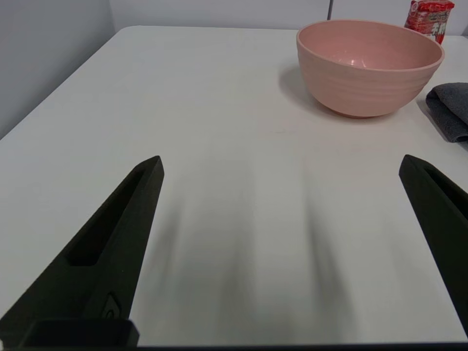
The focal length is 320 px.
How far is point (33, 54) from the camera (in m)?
0.374
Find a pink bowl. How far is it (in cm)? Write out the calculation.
Position in the image: (384, 79)
Endpoints: (301, 68), (437, 68)
Size in the image = 437 - 301 = 136 px
True size ≈ 12.7 cm
Depth = focal length × true size / size in the image = 320 × 12.7 / 136 = 29.9 cm
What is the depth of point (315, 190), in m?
0.264
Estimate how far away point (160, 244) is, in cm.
22.0
